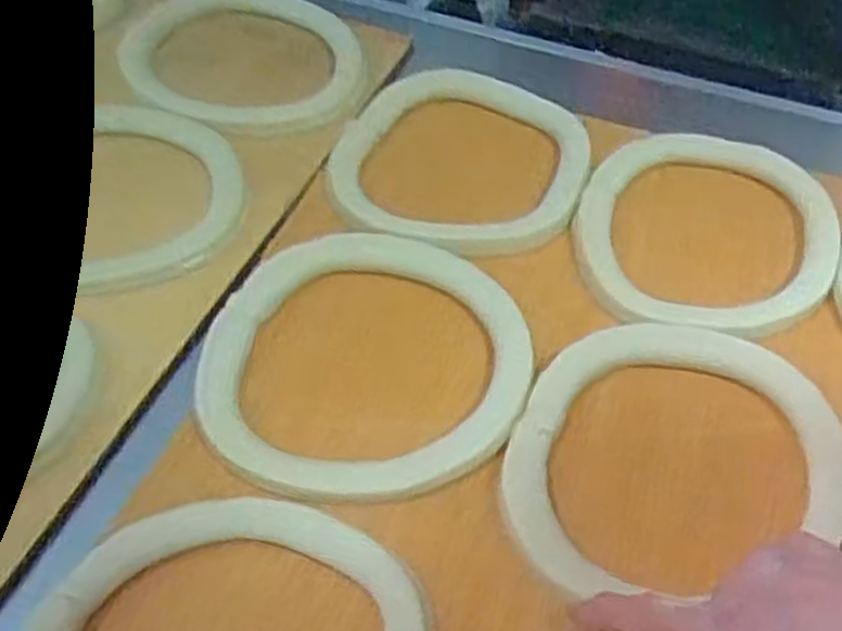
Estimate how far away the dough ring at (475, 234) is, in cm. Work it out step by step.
Opposite edges: (327, 162), (591, 162)
Actual size ≈ 17.5 cm
Size in the image = 591 − 327 = 264 px
Focal length ≈ 860 px
Distance from the camera = focal length × actual size ÷ size in the image = 860 × 17.5 ÷ 264 = 57.0 cm
